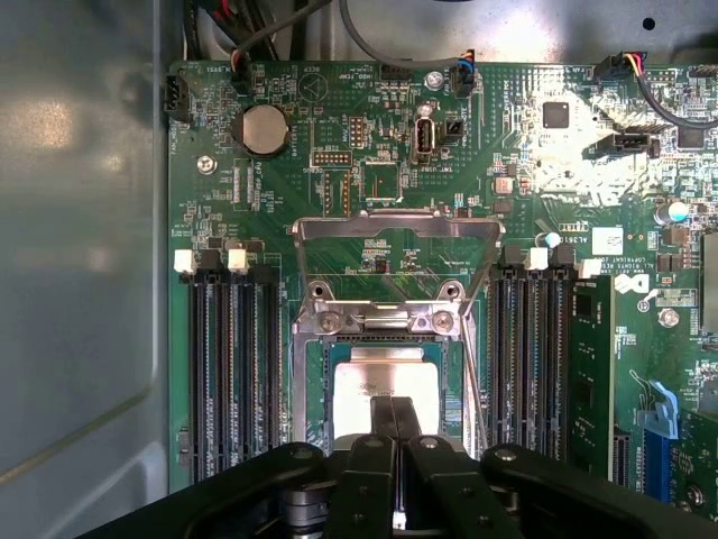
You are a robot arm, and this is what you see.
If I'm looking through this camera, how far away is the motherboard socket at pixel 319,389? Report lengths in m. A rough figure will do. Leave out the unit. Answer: 0.18
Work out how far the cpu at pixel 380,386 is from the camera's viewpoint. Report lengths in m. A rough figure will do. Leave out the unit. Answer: 0.18
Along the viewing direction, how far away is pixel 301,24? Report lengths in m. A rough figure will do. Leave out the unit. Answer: 0.20
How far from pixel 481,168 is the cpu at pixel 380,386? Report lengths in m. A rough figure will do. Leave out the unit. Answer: 0.10
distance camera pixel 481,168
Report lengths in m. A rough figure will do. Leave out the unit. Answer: 0.18
